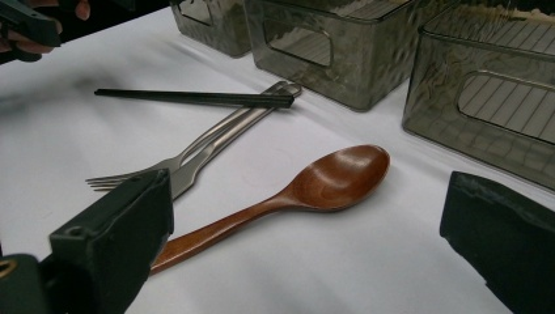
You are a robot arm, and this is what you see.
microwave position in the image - Microwave not found.
greater camera distance (the brown wooden spoon at (314, 190), point (212, 181)) - Point (212, 181).
